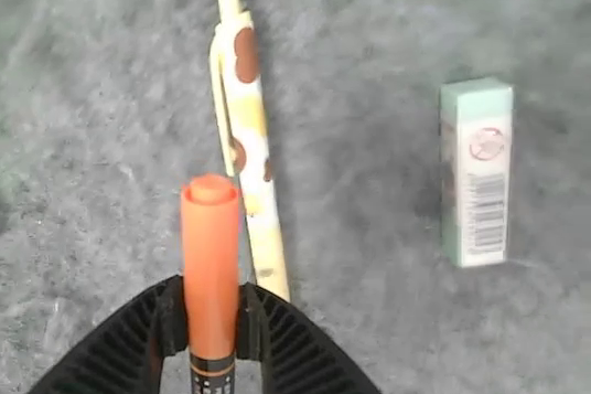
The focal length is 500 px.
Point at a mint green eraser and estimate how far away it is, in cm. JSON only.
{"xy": [476, 170], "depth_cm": 15.6}
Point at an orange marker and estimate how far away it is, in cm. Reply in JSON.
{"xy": [208, 237], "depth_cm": 11.1}
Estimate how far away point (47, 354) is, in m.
0.203
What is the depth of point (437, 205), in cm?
17.9
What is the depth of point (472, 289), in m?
0.194
